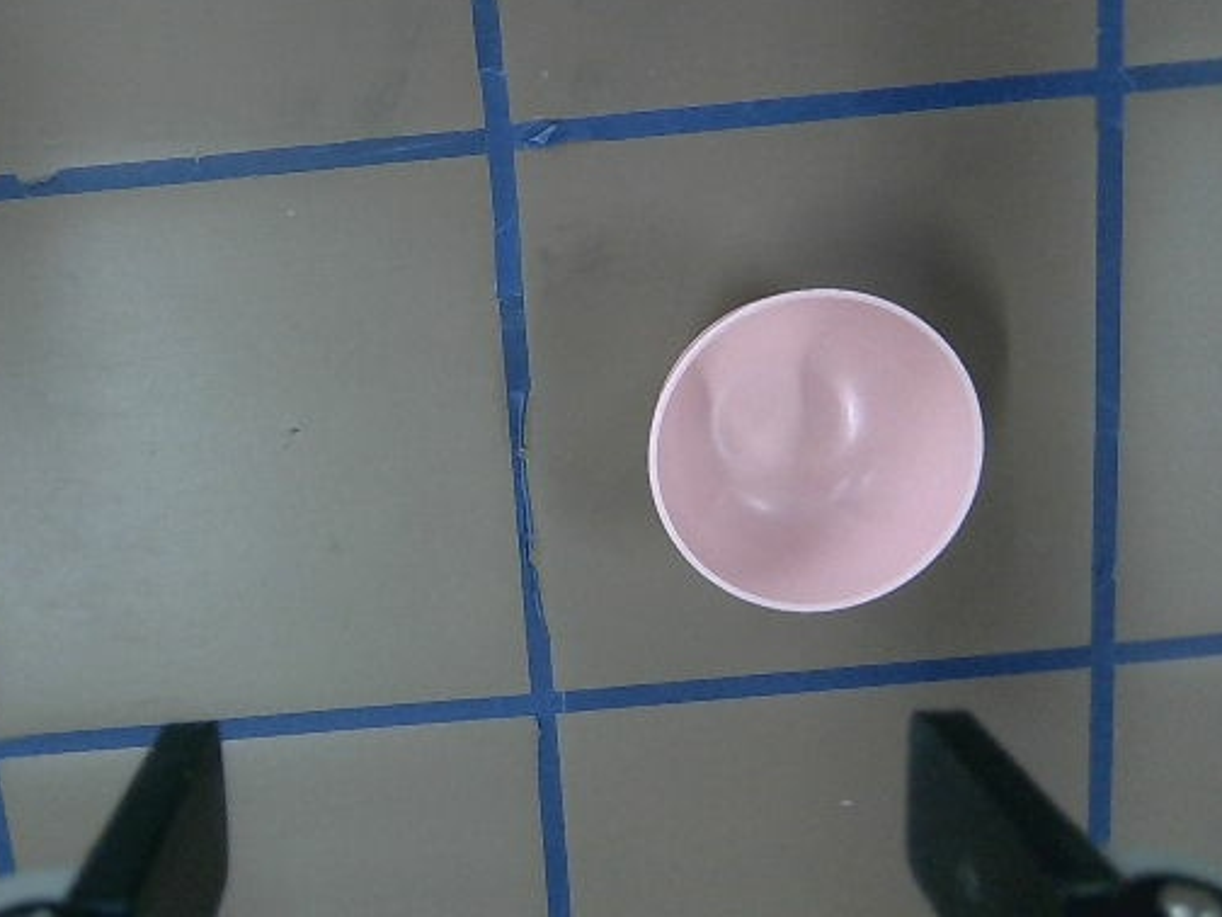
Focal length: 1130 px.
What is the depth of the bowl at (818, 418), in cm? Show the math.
Actual size ~ 11.8 cm
Edges: (817, 289), (817, 610)
Size in pixels = 610 - 289 = 321 px
Depth = focal length * actual size / size in pixels = 1130 * 11.8 / 321 = 41.5 cm
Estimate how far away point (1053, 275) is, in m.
0.447
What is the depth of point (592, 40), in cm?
43.1
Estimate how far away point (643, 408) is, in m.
0.460
